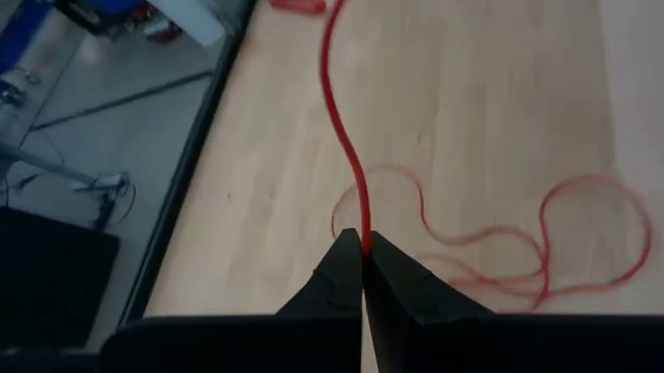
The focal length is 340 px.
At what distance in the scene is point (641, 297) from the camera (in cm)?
20.0

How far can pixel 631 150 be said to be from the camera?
231 millimetres

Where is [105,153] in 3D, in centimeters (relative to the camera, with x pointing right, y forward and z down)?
(-176.6, 256.7, -27.6)

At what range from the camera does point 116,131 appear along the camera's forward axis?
2646mm

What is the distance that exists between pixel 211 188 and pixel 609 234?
0.418 meters

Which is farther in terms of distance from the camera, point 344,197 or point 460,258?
point 344,197

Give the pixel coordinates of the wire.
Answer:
[365,220]

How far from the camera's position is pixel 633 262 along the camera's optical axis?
0.208 meters

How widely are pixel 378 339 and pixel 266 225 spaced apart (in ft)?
0.988

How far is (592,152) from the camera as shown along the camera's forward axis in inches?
9.55

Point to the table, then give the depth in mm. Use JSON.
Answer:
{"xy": [561, 238], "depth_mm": 231}

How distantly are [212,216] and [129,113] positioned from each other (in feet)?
9.002

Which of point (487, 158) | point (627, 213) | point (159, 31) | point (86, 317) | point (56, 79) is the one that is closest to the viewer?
point (627, 213)

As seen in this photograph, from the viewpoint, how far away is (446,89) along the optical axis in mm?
327

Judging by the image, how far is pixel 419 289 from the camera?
2.63 inches

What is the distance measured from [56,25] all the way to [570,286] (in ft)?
19.719

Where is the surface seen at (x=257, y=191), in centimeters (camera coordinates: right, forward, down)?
(-9.2, 40.3, 0.2)

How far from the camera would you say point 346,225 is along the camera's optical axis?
1.060ft

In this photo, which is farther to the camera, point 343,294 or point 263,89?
point 263,89
